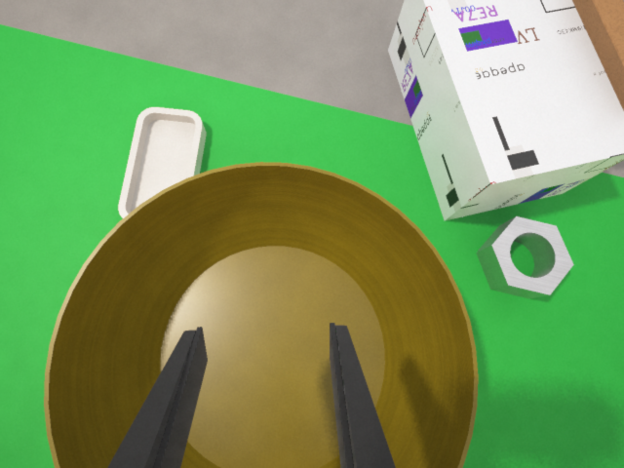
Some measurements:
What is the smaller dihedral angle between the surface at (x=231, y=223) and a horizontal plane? about 67 degrees
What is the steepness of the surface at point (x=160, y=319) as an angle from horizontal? about 60 degrees
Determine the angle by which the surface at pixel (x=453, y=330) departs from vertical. about 8 degrees
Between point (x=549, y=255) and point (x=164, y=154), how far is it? about 224 mm
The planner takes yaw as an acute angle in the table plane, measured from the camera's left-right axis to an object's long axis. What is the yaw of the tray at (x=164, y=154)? about 85 degrees
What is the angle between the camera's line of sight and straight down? about 14 degrees
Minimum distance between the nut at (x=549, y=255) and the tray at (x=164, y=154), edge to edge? about 165 mm
